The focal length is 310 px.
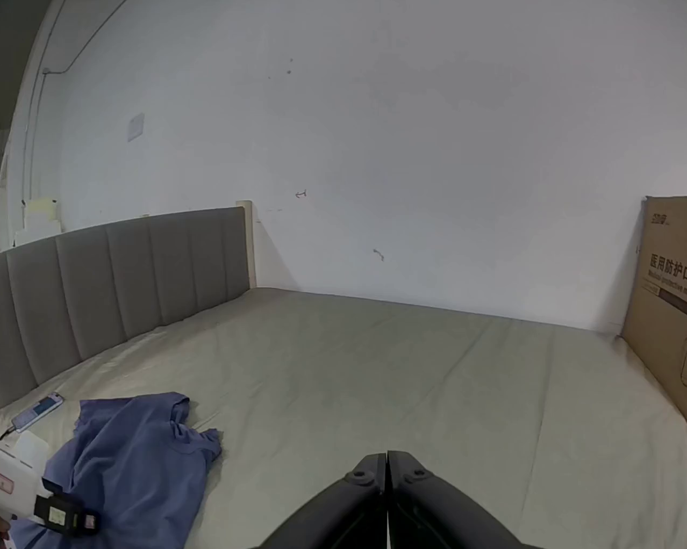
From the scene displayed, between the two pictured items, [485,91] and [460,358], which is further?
[485,91]

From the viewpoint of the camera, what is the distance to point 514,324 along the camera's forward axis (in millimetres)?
859

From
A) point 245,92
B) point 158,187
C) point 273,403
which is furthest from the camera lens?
point 158,187

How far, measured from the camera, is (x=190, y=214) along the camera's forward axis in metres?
1.028

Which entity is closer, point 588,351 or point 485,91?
point 588,351

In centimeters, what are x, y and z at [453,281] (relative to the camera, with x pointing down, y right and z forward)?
(1.9, 37.9, 101.4)

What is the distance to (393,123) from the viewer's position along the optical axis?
1001 millimetres

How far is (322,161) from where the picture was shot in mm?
1144

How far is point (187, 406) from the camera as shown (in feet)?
1.555

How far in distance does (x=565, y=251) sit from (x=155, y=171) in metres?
2.100

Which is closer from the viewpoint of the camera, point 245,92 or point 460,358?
point 460,358

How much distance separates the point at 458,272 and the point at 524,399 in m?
0.584

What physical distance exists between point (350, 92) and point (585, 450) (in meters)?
1.259

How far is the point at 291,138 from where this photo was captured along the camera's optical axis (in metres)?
1.186

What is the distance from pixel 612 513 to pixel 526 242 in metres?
0.843

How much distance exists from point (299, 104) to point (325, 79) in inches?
5.69

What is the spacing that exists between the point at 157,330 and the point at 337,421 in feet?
2.376

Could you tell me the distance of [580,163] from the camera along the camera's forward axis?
747 millimetres

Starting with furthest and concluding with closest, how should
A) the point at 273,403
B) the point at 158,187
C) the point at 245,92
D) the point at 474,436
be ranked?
the point at 158,187
the point at 245,92
the point at 273,403
the point at 474,436

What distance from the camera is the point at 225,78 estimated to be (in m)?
1.280

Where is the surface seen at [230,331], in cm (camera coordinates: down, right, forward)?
(15.5, -33.2, 85.1)

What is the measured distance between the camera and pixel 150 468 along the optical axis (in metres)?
0.319

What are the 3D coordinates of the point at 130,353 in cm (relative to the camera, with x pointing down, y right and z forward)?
(18.7, -59.7, 70.5)
